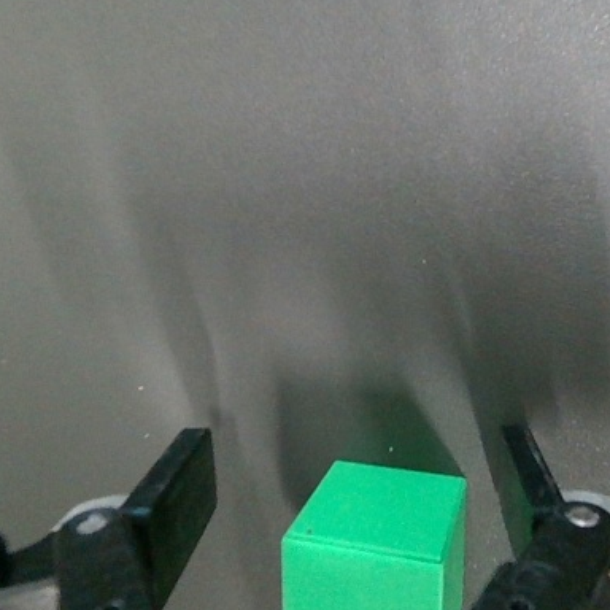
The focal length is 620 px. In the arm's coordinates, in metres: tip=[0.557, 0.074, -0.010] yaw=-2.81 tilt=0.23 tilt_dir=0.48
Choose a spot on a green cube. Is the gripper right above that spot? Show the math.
Green cube: pixel (372, 548)
Going straight down, the gripper lands at: (357, 477)
Gap right in the picture ~ 0.015 m
Gap up in the picture ~ 0.006 m (measured parallel to the ground, though from here the point appears below the landing spot)
Picture right, in the arm's axes = (cos(yaw), sin(yaw)) = (cos(-2.81), sin(-2.81)) = (-0.946, -0.326)
Picture up, in the arm's axes = (-sin(yaw), cos(yaw)) = (0.326, -0.946)
Move = gap right * picture right + gap up * picture up = 0.015 * (-0.946, -0.326) + 0.006 * (0.326, -0.946) = (-0.012, -0.011) m
Goal = tip + move = (0.557, 0.074) + (-0.012, -0.011) = (0.545, 0.063) m
Distance to move = sqrt((-0.012)**2 + (-0.011)**2) = 0.016 m
Lined up (within 0.02 m)? 0.016 < 0.02, so yes
